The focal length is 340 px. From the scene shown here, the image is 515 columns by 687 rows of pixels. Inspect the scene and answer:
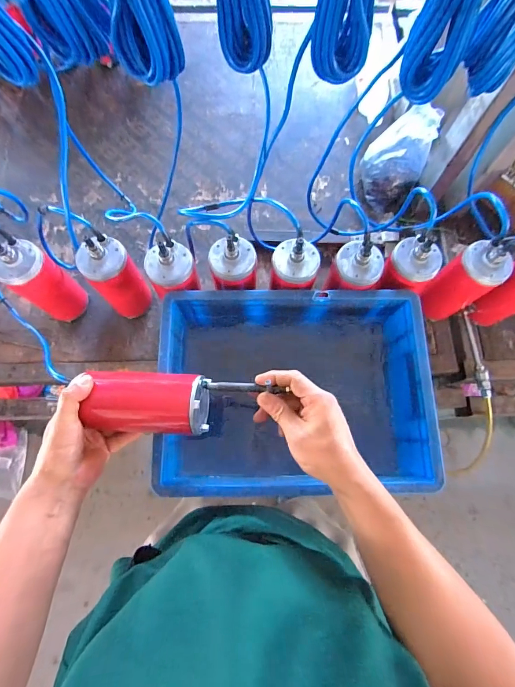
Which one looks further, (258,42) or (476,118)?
(476,118)

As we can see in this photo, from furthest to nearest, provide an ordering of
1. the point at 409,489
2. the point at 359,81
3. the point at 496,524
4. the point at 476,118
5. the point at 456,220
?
the point at 496,524 → the point at 359,81 → the point at 456,220 → the point at 476,118 → the point at 409,489

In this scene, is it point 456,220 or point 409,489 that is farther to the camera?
point 456,220

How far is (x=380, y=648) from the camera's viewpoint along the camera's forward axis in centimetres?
26.2

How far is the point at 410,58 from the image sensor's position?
38.2cm

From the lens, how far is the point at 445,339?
657 millimetres

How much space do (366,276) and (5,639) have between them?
22.90 inches

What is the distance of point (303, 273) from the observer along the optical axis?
52.1 centimetres

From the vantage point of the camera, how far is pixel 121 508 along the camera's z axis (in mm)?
1275

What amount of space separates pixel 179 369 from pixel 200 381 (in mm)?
137

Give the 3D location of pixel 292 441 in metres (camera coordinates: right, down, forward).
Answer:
(0.038, 0.110, 0.375)

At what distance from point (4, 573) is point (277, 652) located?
0.899 feet

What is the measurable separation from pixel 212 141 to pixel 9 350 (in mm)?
623

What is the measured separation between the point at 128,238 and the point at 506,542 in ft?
5.324

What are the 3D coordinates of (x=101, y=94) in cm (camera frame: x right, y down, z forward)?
(-37.3, -59.3, 80.4)

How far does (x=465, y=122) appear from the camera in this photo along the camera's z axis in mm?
546

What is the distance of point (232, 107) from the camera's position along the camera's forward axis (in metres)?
0.805

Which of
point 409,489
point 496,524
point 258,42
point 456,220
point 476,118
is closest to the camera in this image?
point 258,42

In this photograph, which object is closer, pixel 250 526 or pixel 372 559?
pixel 372 559

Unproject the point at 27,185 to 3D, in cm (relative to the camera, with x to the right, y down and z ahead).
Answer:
(-51.5, -35.5, 75.6)

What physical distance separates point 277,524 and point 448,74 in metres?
0.584

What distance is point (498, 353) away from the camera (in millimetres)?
656

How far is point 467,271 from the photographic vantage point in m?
0.528
